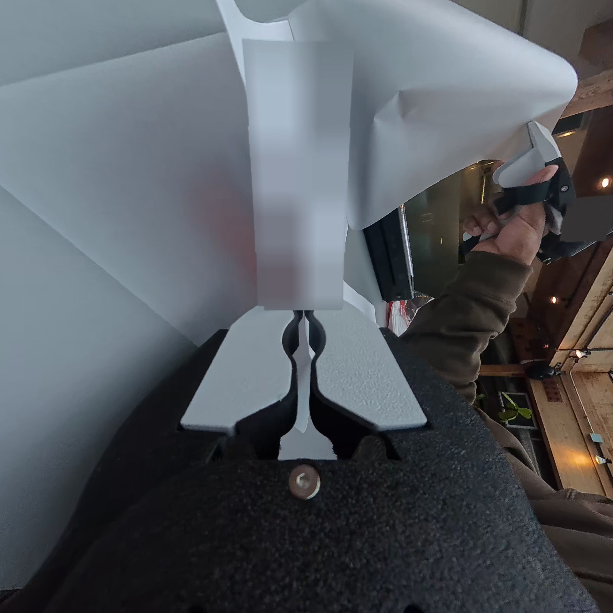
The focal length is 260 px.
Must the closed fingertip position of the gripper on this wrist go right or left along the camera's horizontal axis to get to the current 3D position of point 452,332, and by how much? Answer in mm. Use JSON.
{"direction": "right", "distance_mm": 205}

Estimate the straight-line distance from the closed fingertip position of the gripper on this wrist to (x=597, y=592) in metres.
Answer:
0.331

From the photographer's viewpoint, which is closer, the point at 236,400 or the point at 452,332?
the point at 236,400

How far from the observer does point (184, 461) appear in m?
0.056

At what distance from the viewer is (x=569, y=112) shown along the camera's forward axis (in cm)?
210.0

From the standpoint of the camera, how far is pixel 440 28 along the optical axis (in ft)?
0.662

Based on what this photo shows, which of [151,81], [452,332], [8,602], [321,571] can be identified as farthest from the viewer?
[452,332]

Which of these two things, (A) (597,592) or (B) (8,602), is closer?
(B) (8,602)

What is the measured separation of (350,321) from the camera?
99mm

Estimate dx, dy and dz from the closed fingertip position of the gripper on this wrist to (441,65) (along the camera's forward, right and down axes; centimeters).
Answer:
(6.7, 11.1, -18.9)

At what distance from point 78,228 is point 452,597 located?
12.3 cm

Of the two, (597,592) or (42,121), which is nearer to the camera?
(42,121)

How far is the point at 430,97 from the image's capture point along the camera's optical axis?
0.742 ft

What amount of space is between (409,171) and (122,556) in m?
0.332

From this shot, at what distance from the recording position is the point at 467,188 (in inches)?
161.13

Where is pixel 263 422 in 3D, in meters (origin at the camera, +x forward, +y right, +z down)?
(0.067, -0.011, 0.030)

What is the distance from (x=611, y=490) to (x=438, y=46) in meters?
6.394

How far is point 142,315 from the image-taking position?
97mm

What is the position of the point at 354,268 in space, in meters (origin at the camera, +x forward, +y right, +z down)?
(0.389, 0.073, -0.058)

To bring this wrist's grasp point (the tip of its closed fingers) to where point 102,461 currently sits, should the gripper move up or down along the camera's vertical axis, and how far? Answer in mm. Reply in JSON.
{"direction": "down", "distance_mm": 43}

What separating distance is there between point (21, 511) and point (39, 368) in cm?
3.5

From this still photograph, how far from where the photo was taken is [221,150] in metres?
0.145

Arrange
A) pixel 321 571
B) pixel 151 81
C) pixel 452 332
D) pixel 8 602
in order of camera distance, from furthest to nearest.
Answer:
pixel 452 332 > pixel 151 81 > pixel 8 602 > pixel 321 571

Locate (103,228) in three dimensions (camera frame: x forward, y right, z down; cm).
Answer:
(8.8, -6.9, -2.7)

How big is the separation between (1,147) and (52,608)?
10.1 cm

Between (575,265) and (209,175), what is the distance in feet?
19.709

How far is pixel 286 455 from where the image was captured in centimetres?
17.6
